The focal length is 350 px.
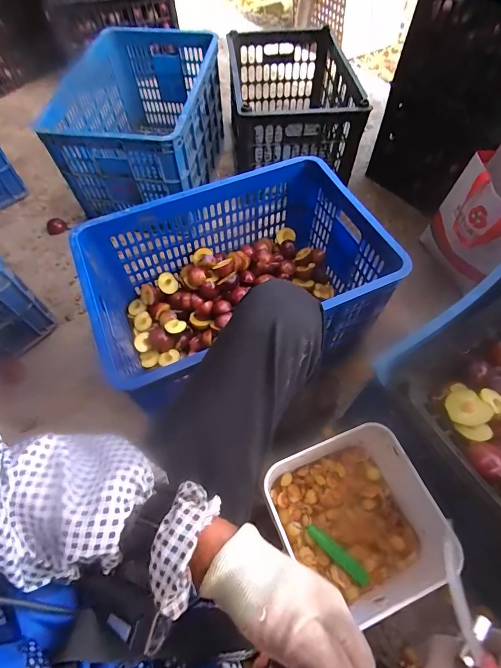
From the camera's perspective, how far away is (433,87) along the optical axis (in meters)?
0.865

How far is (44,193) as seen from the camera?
1.218 m

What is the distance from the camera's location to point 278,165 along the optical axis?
73.3 centimetres

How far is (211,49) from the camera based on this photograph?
3.251 ft

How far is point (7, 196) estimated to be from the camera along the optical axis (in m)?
1.137

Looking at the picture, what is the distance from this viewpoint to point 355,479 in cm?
61.4

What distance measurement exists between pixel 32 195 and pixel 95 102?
45.3cm

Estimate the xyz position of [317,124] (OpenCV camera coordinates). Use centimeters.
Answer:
(17.6, -54.9, 90.9)

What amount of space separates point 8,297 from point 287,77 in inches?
45.00

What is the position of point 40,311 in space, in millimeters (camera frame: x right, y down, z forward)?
(-530, -57, 878)

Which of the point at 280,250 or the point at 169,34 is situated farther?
the point at 169,34

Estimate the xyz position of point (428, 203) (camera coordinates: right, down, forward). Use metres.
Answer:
(0.582, -0.427, 1.137)

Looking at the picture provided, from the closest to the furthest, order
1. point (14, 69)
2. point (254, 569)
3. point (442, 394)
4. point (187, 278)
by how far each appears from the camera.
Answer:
point (254, 569) → point (442, 394) → point (187, 278) → point (14, 69)

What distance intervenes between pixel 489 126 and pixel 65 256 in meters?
1.183

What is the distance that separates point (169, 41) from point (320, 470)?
1307mm

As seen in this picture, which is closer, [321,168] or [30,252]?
[321,168]

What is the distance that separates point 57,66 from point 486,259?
1760 mm

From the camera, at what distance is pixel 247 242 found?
0.902 meters

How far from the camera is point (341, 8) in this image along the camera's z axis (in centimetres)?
140.9

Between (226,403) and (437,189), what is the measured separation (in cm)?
103.4

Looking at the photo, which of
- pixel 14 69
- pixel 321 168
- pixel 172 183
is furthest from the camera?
pixel 14 69

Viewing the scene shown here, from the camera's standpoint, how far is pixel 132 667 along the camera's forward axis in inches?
10.05

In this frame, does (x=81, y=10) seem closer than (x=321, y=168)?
No
